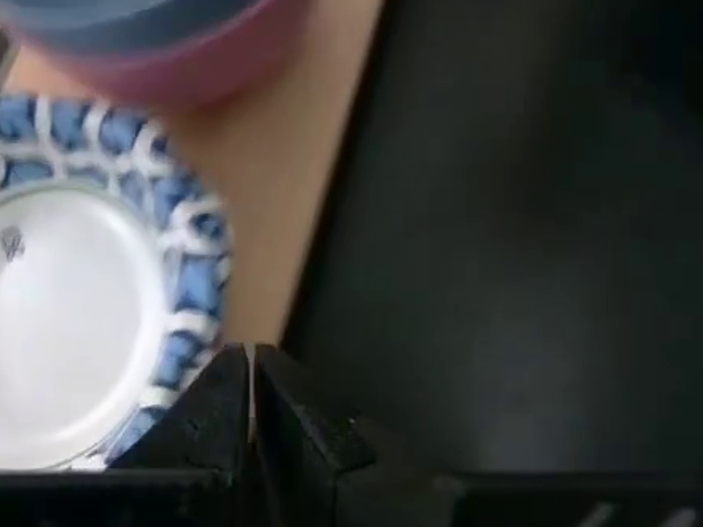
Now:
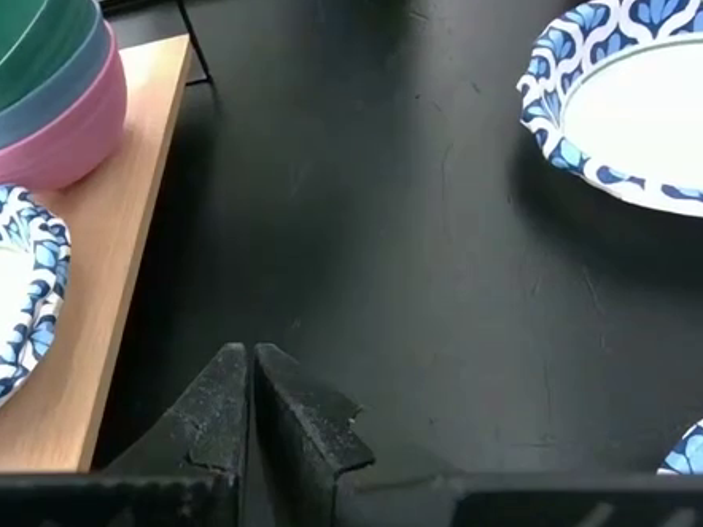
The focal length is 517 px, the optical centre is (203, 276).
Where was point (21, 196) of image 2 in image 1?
[154, 151]
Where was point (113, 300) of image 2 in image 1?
[267, 321]
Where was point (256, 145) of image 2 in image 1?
[490, 74]
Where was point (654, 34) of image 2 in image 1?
out of view
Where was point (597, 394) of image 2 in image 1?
out of view
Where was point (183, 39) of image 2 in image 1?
out of view
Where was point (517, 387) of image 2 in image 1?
out of view
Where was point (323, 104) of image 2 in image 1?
[621, 23]
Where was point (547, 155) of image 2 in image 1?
out of view
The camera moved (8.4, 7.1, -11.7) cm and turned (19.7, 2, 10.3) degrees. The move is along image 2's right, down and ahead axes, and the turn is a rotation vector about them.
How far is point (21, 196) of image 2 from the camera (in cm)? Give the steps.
Same point in image 1: (154, 151)
Lens distortion: small
Without the rotation = (154, 151) rotated by (-19.7, -2, -10.3) degrees = (131, 342)
Shift in y = 342 - 196 = 146 px
Pixels from centre = 342 - 276 = 66 px
Depth = (focal length * move down - pixels from centre * move ahead) / shift = (517 * 7.1 - 66 * (-11.7)) / 146 = (3670.7 - (-772.2)) / 146 = 4442.9 / 146 = 30.4 cm
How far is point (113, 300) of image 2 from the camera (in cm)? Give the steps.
Same point in image 1: (267, 321)
Lens distortion: small
Without the rotation = (267, 321) rotated by (-19.7, -2, -10.3) degrees = (278, 500)
Shift in y = 500 - 300 = 200 px
Pixels from centre = 500 - 276 = 224 px
Depth = (focal length * move down - pixels from centre * move ahead) / shift = (517 * 7.1 - 224 * (-11.7)) / 200 = (3670.7 - (-2620.8)) / 200 = 6291.5 / 200 = 31.5 cm
